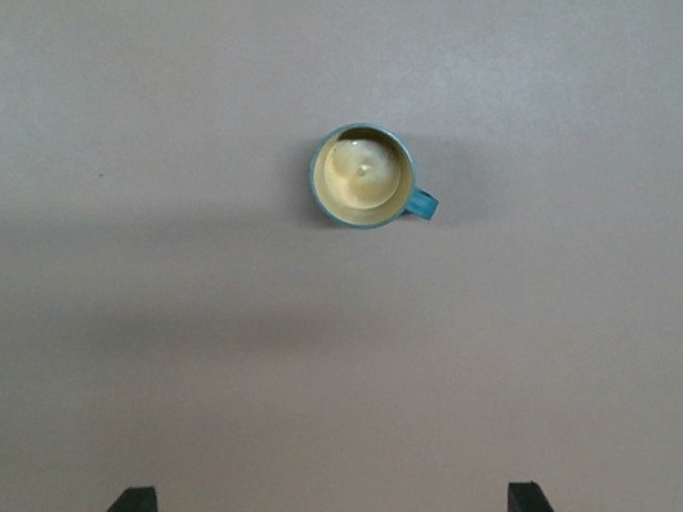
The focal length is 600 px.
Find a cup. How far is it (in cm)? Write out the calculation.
Position in the image: (362, 170)
Opposite edges: (364, 124), (378, 225)
Apparent size = sqrt((378 - 364)^2 + (225 - 124)^2) = 102 px
True size: about 9.1 cm
Distance = focal length * true size / apparent size = 600 * 9.1 / 102 = 53.5 cm
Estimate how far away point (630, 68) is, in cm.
54.2
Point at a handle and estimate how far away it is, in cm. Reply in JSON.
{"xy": [421, 204], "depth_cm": 54.7}
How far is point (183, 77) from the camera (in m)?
0.542
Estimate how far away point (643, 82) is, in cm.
54.5
